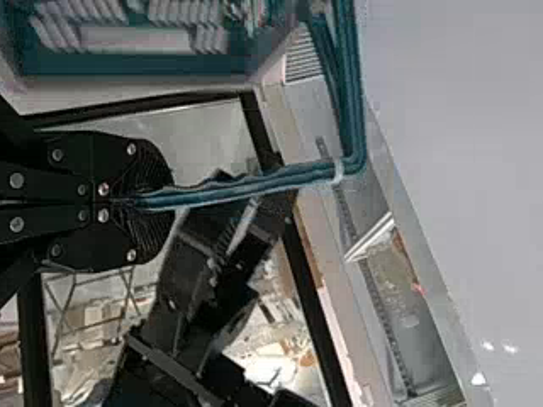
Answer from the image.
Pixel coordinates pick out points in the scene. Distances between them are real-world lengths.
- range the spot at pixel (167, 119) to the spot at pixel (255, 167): 25.3cm
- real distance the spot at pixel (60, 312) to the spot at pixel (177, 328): 56.7cm
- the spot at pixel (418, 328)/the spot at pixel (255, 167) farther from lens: the spot at pixel (255, 167)
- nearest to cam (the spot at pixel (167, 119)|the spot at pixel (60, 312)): the spot at pixel (60, 312)
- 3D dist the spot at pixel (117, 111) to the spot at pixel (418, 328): 79.1cm
